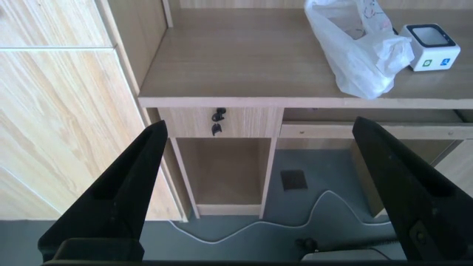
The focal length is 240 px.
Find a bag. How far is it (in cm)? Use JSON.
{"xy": [368, 54], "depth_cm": 44.2}
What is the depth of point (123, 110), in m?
0.51
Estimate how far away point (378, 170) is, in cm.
10.7
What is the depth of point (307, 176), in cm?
112.2
